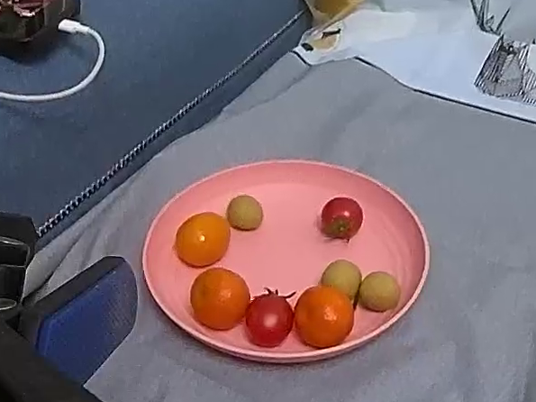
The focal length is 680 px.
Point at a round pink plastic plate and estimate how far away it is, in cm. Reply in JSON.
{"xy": [284, 256], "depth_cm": 46.9}
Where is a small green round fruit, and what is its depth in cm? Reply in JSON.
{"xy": [379, 293], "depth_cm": 41.9}
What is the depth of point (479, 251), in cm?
48.2
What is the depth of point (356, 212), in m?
0.484
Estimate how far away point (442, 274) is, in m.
0.461
